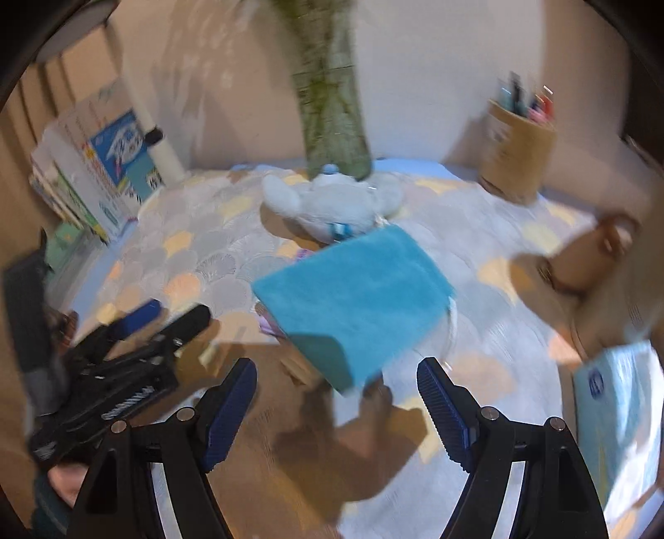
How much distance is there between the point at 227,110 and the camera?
318 mm

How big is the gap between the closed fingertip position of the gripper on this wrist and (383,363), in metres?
0.029

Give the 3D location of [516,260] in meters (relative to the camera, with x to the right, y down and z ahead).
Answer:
(0.177, -0.032, 0.201)

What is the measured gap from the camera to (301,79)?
21.7cm

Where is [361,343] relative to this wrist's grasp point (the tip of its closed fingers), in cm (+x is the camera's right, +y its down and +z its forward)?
(1.4, -0.8, 1.6)

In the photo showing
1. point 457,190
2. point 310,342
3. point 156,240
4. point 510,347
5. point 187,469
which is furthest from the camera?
point 156,240

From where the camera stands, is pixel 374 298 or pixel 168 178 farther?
pixel 168 178

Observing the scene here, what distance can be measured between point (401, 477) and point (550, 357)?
5.83 inches

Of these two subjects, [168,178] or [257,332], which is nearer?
[257,332]

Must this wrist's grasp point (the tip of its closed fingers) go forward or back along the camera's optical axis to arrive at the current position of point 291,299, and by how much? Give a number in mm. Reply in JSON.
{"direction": "forward", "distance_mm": 26}

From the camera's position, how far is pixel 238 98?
0.974 feet

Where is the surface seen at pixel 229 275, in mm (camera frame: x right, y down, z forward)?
(-105, -18, 242)

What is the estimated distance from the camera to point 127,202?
1.146ft

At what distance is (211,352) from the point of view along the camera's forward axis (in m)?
0.196

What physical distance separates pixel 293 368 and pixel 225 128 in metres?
0.423

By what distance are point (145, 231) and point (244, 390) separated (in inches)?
14.45

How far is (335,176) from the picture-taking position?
0.802ft

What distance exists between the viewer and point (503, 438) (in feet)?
0.182

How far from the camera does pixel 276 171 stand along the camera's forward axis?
35.7cm

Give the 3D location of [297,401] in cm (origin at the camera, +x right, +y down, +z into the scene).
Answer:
(-2.6, 7.6, 16.6)

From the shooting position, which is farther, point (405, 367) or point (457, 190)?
point (457, 190)

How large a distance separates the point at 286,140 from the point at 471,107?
28.8 centimetres

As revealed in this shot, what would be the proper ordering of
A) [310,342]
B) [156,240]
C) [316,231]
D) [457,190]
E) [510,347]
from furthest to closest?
[156,240]
[457,190]
[316,231]
[510,347]
[310,342]

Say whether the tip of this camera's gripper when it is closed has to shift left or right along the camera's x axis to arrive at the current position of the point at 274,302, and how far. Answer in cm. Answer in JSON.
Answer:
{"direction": "left", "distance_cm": 3.8}

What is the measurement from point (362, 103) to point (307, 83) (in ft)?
0.297

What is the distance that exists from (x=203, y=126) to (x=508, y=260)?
0.506 metres

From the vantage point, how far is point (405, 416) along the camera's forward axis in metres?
0.151
